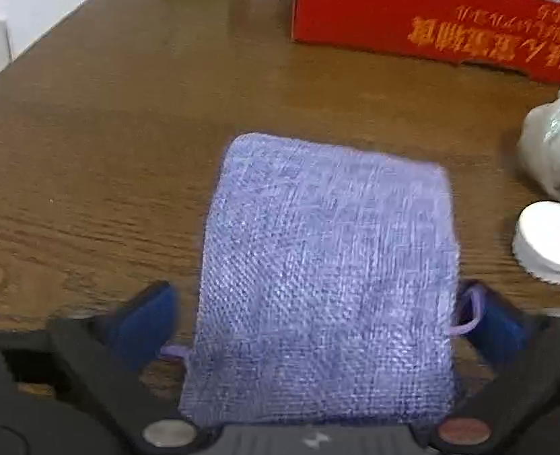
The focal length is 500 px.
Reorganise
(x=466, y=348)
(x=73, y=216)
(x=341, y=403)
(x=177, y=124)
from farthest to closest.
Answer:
(x=177, y=124)
(x=73, y=216)
(x=466, y=348)
(x=341, y=403)

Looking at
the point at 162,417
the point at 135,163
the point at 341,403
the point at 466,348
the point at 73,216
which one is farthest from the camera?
the point at 135,163

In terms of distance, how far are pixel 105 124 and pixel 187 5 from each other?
19.6 cm

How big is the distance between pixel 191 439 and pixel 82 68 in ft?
1.044

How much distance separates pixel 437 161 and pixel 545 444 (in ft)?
0.744

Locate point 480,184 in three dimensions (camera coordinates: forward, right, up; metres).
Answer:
(0.256, 0.108, 0.022)

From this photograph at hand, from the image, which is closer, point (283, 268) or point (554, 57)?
point (283, 268)

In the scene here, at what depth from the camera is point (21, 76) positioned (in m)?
0.312

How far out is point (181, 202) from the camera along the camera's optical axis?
9.19 inches

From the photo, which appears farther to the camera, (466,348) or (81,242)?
(81,242)

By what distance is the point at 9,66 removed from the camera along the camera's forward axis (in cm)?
32.2

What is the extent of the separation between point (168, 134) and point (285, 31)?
0.534ft

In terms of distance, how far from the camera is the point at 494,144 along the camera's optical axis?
28.3 cm

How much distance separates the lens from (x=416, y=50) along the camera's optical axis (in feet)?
1.155

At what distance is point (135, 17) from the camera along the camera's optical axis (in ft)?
1.273

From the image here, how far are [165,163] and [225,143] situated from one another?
3.6 centimetres

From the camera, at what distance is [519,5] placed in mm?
309

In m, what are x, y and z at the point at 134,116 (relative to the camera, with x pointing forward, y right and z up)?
(0.281, -0.086, 0.063)

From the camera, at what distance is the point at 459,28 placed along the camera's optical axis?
1.090 feet

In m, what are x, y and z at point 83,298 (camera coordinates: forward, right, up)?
(0.190, -0.079, -0.030)

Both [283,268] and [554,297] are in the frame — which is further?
[554,297]

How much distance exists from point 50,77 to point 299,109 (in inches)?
6.93

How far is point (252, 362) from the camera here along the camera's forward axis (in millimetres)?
132
